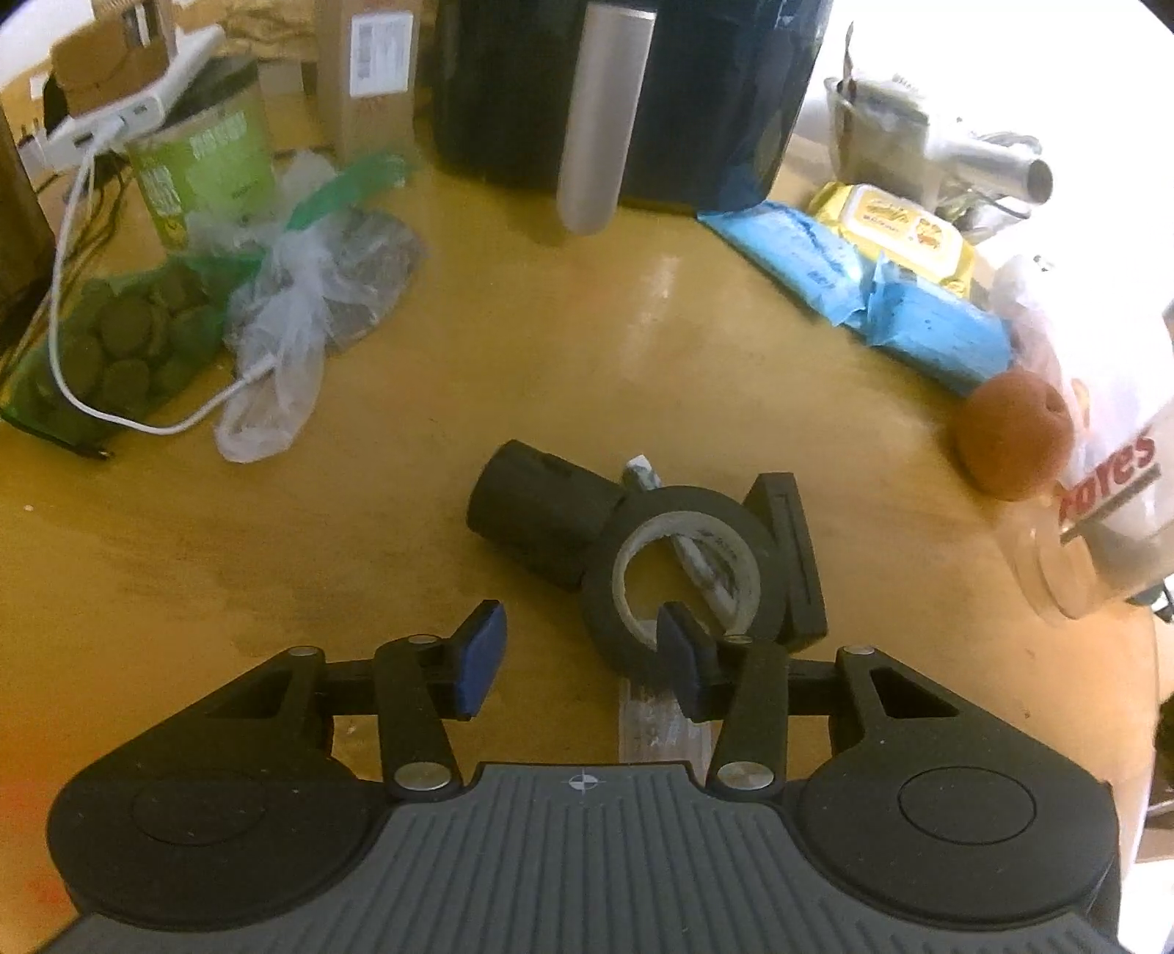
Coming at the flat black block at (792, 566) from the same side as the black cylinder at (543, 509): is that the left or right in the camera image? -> Left.
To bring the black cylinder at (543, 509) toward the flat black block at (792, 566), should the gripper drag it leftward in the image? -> No.
